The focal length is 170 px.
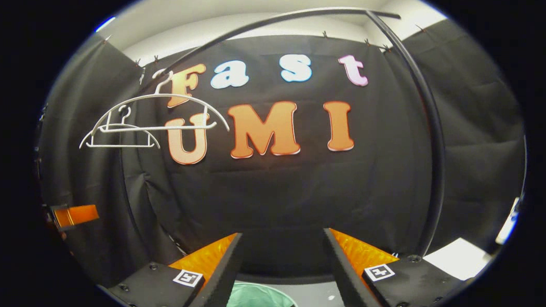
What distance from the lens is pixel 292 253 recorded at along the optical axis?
35.18 inches

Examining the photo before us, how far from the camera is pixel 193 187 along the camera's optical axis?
88.0 centimetres

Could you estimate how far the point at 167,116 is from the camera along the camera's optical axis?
857mm

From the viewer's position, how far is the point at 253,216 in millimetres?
887

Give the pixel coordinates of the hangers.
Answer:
(152,122)

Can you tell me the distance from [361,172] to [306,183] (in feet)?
1.101

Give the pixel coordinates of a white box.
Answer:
(455, 263)

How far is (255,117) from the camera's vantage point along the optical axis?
2.906 feet

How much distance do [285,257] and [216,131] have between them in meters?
0.991

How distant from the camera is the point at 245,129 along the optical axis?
2.889ft

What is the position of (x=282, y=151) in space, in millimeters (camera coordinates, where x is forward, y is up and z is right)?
(873, 13, 52)

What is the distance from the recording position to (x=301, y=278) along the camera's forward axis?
2.972ft

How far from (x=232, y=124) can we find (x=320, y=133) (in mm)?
481

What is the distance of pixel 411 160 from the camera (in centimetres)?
87.1

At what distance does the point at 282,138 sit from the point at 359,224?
769 mm

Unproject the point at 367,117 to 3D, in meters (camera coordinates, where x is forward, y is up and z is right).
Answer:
(0.893, 0.261, 0.580)
